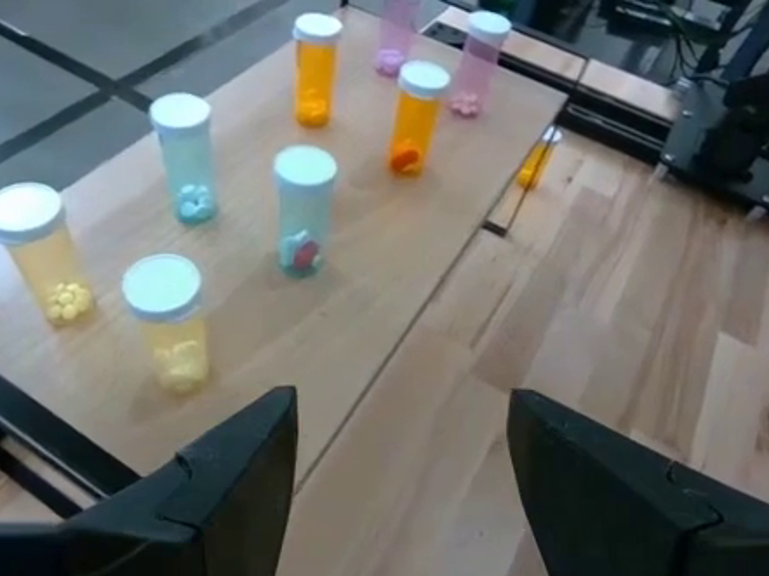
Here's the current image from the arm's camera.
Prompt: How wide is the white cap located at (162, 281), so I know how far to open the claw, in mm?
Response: I'd estimate 26 mm.

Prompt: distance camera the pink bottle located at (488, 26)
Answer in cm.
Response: It's 34.5 cm away.

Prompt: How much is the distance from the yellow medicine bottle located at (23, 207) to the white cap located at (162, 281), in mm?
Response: They're about 64 mm apart.

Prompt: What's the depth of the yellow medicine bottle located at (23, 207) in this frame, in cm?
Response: It's 20.8 cm away.

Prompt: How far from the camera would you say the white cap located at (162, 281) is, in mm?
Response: The white cap located at (162, 281) sits about 197 mm away.

